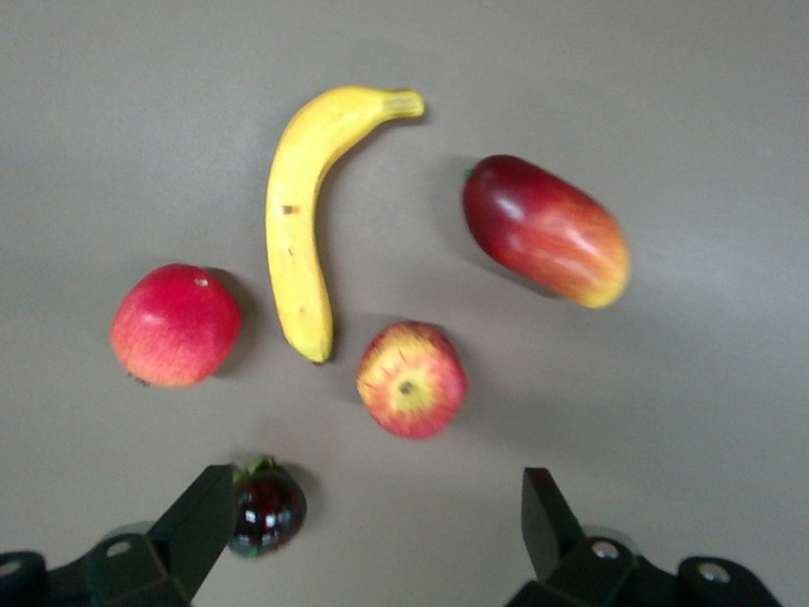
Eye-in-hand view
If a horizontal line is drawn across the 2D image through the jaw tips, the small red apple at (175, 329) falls above it.
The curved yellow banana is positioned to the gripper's left.
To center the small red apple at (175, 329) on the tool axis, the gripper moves 130 millimeters to the left and 38 millimeters up.
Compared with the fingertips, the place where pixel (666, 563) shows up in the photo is lower.
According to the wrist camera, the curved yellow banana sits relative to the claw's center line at 165 millimeters up.
